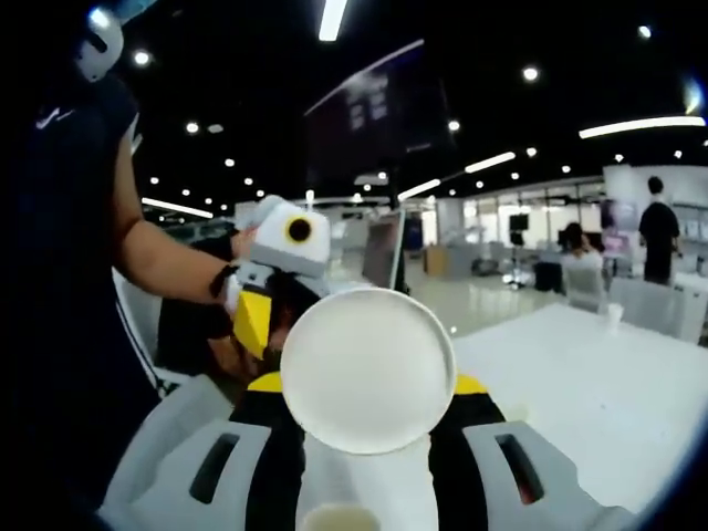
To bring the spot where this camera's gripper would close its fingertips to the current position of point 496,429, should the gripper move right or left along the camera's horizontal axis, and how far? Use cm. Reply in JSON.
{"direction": "right", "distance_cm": 3.4}

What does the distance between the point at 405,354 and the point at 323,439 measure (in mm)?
44

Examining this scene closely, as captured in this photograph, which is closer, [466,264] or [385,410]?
[385,410]

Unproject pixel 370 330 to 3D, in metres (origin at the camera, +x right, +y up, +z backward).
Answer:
(0.003, -0.022, -0.079)

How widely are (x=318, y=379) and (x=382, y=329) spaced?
2.8 cm

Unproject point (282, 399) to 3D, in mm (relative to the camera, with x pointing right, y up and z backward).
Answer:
(-31, -53, -79)

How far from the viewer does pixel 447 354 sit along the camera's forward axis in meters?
0.075

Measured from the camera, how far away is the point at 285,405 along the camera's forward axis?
0.247ft

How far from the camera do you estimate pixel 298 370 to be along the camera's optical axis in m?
0.072

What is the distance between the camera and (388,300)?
82mm

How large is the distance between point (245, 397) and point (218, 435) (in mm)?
26

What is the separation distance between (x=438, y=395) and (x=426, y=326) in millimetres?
26

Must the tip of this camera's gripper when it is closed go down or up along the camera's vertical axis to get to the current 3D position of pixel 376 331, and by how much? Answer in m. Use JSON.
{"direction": "up", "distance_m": 0.033}

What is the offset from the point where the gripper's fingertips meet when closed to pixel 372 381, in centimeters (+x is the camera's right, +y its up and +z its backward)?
(-0.7, 1.6, 5.4)

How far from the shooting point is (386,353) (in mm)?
76

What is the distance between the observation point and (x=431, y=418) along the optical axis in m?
0.069

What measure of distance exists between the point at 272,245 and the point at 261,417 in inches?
7.71

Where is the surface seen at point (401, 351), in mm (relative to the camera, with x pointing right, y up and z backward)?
(14, -29, -76)

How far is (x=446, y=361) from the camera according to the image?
0.244 ft

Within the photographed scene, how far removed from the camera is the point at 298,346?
0.074 m

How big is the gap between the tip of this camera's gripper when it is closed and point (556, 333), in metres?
0.626

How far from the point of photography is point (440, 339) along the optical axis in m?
0.077

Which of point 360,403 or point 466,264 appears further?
point 466,264
